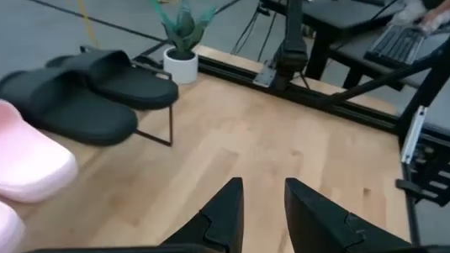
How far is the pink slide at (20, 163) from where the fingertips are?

33 centimeters

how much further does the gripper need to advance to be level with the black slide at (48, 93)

29 centimeters

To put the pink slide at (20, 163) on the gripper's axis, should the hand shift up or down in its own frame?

Down

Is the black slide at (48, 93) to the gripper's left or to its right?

Left

